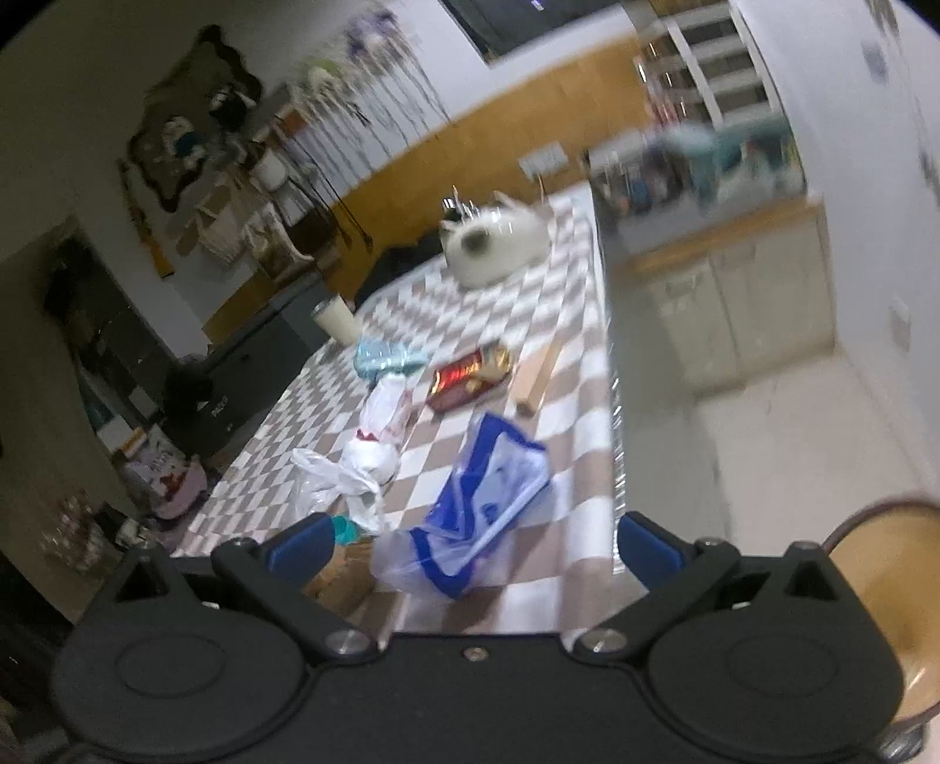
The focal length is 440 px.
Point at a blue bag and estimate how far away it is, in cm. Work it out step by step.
Position in the image: (488, 500)
Edge pixels: (401, 592), (525, 434)
Span in the image = √((525 - 401)² + (592 - 434)²) = 201 px
True span ≈ 12.5 cm
Distance = focal length × true span / span in the image = 440 × 12.5 / 201 = 27.4 cm
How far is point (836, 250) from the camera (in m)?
0.788
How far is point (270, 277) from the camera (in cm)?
186.3
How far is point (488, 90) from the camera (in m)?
1.267
